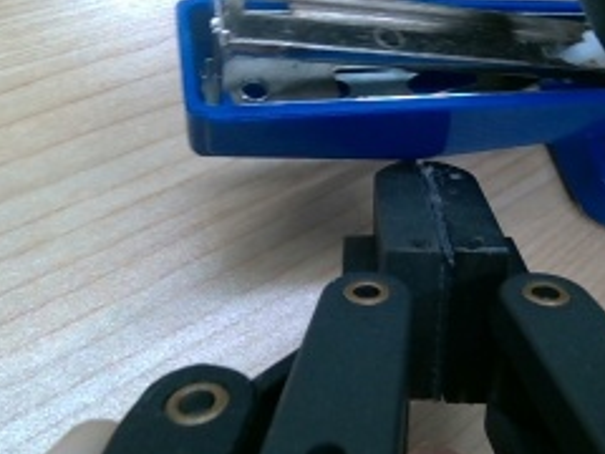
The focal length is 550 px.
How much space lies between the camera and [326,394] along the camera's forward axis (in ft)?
0.140

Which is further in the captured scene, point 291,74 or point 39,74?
point 39,74

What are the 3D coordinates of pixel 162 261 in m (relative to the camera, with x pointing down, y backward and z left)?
(0.006, -0.105, 0.025)

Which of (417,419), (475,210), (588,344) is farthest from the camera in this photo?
(417,419)

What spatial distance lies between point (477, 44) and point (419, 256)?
0.138ft

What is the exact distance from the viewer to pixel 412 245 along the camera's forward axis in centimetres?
6.0

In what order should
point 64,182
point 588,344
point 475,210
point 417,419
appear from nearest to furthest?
point 588,344 < point 475,210 < point 417,419 < point 64,182

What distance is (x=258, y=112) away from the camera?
0.073 m

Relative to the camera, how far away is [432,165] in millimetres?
83

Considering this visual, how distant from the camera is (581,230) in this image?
114 millimetres

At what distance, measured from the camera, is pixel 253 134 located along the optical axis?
0.078m

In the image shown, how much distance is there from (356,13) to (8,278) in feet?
0.246

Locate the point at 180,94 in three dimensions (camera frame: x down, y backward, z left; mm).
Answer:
(-29, -123, 27)

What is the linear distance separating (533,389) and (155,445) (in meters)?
0.033

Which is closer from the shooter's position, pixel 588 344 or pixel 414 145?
pixel 588 344

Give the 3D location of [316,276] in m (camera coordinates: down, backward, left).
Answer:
(0.009, -0.105, -0.003)

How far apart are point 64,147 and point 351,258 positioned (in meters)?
0.070

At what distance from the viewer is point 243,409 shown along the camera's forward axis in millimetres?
49

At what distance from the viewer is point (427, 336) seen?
6.3cm

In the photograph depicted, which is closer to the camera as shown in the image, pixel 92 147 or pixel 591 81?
pixel 591 81

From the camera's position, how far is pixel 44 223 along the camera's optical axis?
10.7 centimetres

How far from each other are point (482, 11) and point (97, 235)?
0.080 metres
